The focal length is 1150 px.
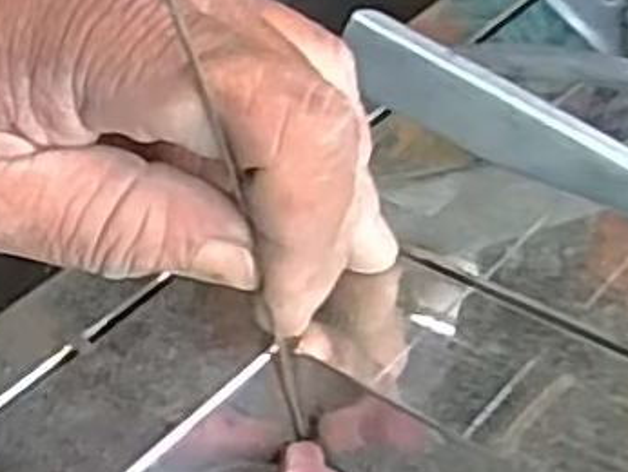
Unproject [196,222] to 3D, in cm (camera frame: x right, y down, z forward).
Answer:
(-2.3, -0.3, 22.7)

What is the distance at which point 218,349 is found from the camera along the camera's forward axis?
0.266 metres

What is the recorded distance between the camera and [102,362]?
0.270 meters

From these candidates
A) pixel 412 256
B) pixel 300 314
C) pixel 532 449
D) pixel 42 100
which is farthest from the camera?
pixel 412 256

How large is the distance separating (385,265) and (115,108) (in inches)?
3.64

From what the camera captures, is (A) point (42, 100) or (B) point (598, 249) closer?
(A) point (42, 100)

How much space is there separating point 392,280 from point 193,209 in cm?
6.7

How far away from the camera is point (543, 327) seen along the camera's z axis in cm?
25.4

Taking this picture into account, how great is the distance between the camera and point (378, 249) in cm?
27.4

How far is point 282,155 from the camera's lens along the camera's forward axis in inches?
7.97

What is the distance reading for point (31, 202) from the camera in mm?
217

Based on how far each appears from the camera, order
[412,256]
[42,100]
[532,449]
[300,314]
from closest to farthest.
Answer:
[42,100], [532,449], [300,314], [412,256]

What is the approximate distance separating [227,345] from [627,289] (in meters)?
0.092

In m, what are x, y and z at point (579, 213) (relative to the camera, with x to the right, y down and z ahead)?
(0.066, -0.006, 0.282)

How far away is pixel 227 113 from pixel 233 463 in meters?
0.112

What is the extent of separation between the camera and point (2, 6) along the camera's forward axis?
0.200 m

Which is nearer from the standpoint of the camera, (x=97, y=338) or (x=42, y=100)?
(x=42, y=100)

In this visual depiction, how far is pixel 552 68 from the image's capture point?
1.039 ft

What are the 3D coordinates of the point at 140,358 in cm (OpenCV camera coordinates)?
(-3.9, 2.8, 26.8)

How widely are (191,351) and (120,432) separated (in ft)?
0.083

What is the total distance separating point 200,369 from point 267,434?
0.101 ft

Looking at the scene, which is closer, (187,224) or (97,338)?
(187,224)

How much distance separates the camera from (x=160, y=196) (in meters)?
0.223
